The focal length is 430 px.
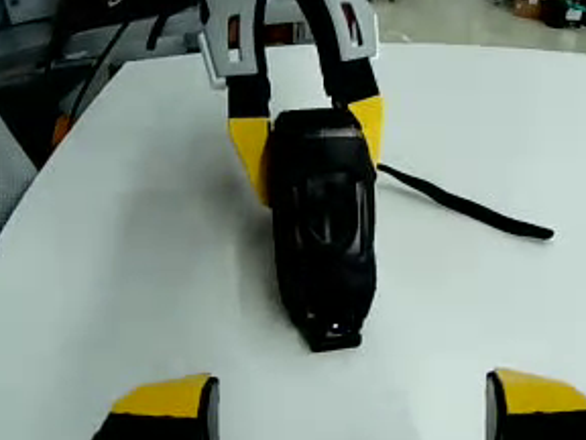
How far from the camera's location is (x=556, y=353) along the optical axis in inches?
6.97

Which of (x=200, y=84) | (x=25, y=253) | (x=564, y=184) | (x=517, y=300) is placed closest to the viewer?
(x=517, y=300)

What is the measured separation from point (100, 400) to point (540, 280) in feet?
0.781

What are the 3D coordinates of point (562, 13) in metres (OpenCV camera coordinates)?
(2.657, -2.041, 3.320)

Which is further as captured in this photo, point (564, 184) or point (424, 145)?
point (424, 145)

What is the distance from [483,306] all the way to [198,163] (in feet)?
0.739

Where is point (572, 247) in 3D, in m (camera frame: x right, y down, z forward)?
(0.175, 0.022, 0.231)

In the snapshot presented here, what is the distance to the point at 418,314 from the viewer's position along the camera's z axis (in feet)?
0.678

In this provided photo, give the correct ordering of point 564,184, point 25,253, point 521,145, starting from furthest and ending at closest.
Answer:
point 521,145 → point 564,184 → point 25,253

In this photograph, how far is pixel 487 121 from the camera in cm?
36.1

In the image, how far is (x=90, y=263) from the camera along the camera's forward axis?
0.244 meters

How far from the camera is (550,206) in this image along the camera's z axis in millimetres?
263

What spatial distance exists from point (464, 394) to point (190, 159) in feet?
0.837

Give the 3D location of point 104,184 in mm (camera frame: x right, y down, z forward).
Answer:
(-145, -24, 308)

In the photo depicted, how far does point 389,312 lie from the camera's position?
0.210m

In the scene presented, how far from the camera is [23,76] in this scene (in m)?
1.402

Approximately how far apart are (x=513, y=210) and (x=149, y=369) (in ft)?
0.790

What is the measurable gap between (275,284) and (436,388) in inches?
3.88

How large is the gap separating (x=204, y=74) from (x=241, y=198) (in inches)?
9.69

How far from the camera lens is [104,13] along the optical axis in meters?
0.917

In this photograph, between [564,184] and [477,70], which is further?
[477,70]

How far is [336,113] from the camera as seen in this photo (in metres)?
0.190

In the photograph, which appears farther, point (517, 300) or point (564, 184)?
point (564, 184)
